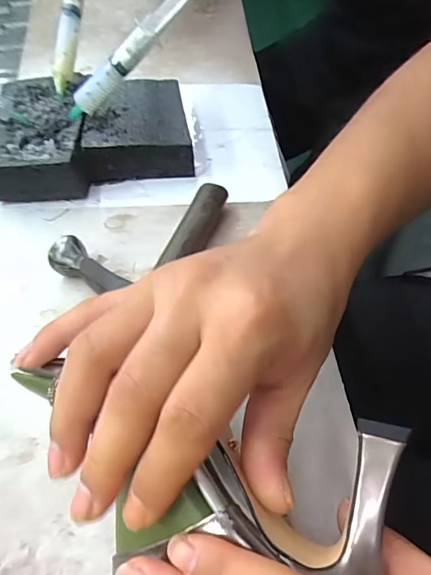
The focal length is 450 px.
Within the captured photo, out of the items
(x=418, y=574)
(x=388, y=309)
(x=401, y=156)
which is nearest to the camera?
(x=418, y=574)

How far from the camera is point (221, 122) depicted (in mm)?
451

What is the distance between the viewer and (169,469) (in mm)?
155

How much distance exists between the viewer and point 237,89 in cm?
48.8

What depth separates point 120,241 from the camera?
0.367m

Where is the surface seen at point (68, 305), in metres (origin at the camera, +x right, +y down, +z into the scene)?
(-0.103, 0.016, 0.333)

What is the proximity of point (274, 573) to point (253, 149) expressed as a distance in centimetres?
36.2

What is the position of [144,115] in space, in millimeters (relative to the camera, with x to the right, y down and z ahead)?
(-56, -137, 412)

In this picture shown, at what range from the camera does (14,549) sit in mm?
228

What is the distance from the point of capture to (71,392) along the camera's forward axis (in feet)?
0.581

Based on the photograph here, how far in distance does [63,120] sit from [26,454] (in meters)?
0.275

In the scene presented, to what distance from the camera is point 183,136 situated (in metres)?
0.389

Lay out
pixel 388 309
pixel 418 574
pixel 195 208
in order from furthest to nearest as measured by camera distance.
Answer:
1. pixel 388 309
2. pixel 195 208
3. pixel 418 574

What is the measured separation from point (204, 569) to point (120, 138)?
1.090ft

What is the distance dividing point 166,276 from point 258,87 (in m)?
0.369

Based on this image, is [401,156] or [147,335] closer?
[147,335]

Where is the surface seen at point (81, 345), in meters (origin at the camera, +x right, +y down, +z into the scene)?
(-0.052, 0.025, 0.179)

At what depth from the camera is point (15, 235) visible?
380 millimetres

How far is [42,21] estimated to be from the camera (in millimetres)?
603

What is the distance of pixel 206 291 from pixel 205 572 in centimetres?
10.2

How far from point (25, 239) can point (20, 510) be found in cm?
21.1
